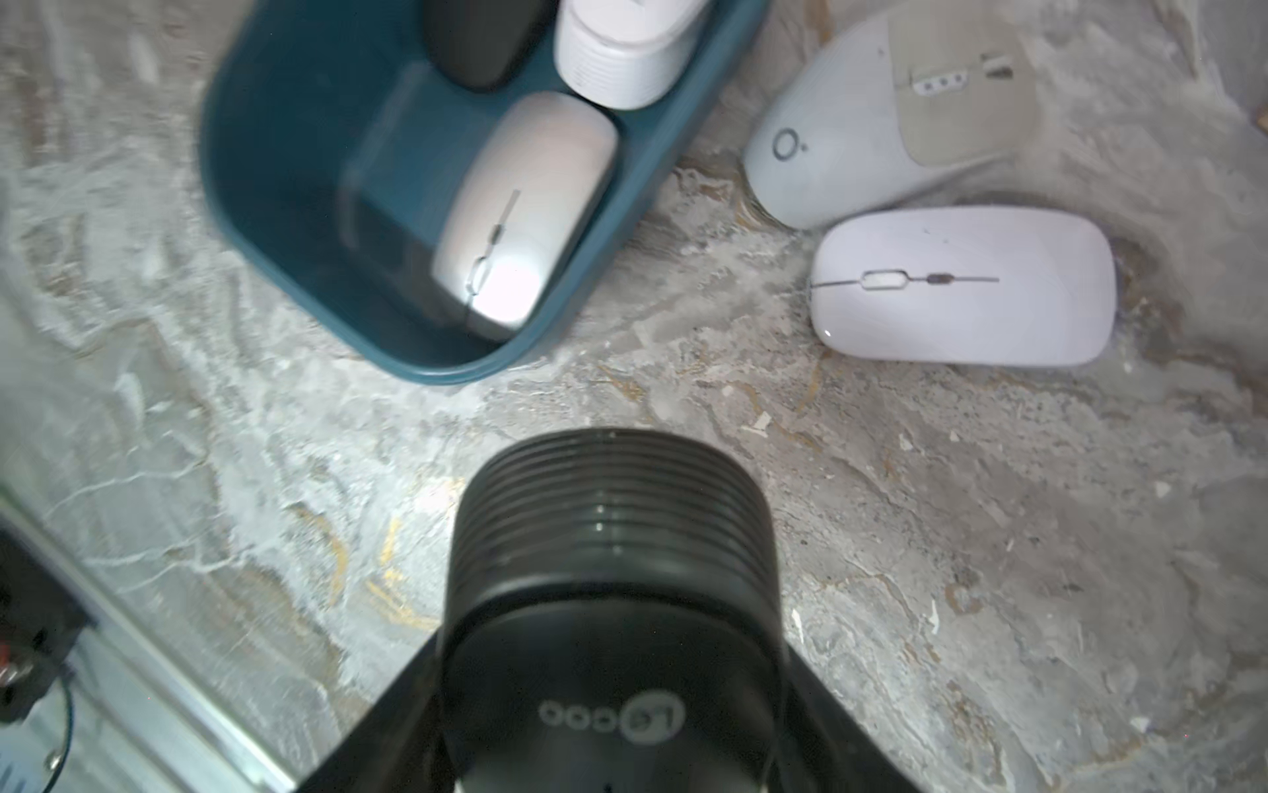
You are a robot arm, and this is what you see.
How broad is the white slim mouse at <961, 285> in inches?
2.3
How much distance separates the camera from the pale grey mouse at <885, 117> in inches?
6.5
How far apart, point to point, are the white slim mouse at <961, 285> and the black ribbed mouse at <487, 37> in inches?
9.1
